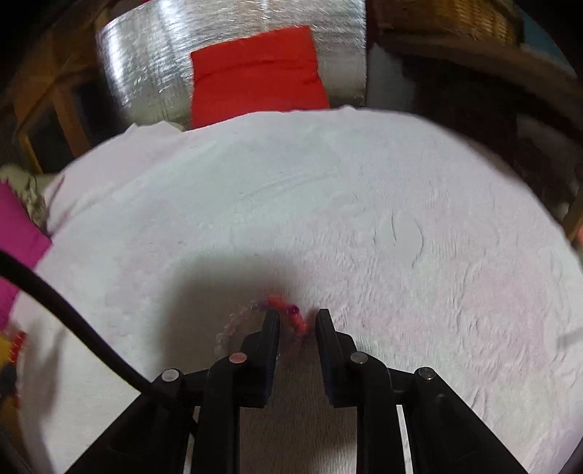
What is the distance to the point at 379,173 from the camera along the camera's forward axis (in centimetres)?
22.6

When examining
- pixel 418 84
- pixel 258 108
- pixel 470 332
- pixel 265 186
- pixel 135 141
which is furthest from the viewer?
pixel 418 84

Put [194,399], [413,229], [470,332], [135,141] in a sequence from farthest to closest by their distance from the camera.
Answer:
[135,141] → [413,229] → [470,332] → [194,399]

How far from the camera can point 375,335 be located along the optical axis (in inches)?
4.75

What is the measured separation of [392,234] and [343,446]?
6.06 inches

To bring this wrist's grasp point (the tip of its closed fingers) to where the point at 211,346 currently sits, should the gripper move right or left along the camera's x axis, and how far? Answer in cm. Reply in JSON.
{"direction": "left", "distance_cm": 5.3}

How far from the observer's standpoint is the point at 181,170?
29.1 cm

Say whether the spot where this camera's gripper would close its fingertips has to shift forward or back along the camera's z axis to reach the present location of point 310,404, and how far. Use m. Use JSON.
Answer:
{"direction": "back", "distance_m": 0.029}

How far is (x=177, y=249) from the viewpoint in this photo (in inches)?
7.07

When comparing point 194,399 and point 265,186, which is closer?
point 194,399

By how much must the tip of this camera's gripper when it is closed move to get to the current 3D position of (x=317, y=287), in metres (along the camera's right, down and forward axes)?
(0.013, -0.017, 0.016)

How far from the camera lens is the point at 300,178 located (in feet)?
0.744

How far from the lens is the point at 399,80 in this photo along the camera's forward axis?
23.72 inches

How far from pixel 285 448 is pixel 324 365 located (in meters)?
0.057

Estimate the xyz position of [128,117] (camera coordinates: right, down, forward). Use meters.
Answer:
(-0.684, -0.570, 0.590)

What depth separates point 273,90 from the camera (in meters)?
0.480

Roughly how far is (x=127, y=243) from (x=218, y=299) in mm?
151

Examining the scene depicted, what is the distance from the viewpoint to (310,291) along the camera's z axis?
0.143 metres

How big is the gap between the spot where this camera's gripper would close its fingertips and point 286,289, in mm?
24

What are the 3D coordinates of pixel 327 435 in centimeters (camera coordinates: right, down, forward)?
(1.7, 9.2, 8.8)

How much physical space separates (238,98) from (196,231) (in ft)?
1.631

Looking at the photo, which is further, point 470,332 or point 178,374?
point 470,332

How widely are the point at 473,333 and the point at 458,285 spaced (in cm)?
3.9

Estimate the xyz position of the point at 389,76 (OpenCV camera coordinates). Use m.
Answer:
(0.363, -0.691, 0.590)

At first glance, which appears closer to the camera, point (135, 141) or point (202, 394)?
point (202, 394)

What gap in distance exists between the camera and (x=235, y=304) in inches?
5.60

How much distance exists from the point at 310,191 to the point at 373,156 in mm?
117
